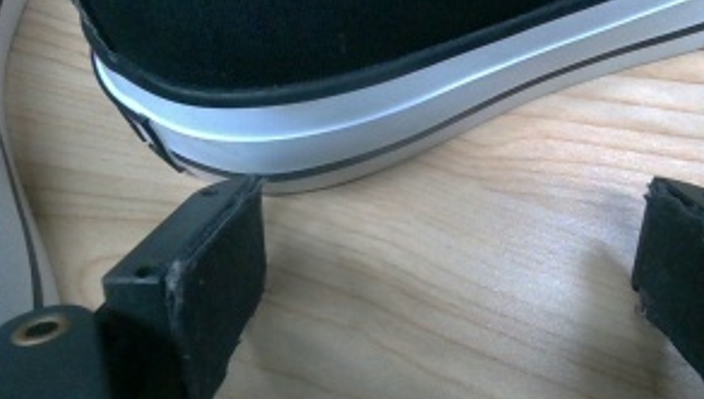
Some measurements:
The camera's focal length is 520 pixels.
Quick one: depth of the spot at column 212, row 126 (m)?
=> 0.090 metres
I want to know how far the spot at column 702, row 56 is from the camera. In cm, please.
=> 12.5 centimetres
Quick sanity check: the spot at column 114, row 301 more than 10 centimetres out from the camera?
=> Nope
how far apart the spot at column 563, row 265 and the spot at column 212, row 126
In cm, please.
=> 7.3 centimetres
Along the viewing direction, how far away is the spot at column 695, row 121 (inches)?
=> 4.6 inches
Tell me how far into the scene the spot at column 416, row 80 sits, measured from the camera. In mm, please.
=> 93 millimetres
